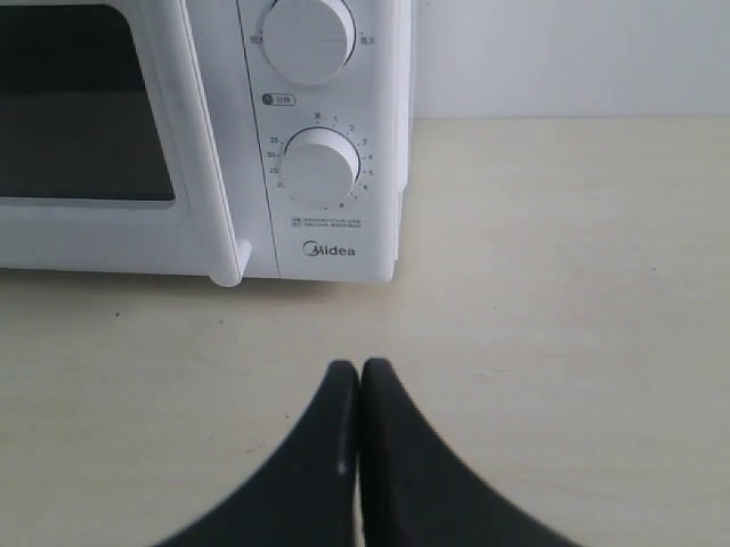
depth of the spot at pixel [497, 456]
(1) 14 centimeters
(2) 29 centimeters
(2)
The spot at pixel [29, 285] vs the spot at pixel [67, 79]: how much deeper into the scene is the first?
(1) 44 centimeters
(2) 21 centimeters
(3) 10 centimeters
(3)
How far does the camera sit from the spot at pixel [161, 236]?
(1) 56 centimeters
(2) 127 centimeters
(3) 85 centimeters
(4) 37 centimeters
(4)
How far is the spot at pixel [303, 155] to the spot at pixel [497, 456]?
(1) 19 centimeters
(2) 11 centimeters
(1)
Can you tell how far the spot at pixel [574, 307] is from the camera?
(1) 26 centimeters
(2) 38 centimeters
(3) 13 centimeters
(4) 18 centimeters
(2)
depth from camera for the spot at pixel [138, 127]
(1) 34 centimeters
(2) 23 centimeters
(1)
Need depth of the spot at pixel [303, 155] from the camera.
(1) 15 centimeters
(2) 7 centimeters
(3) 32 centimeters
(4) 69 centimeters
(3)
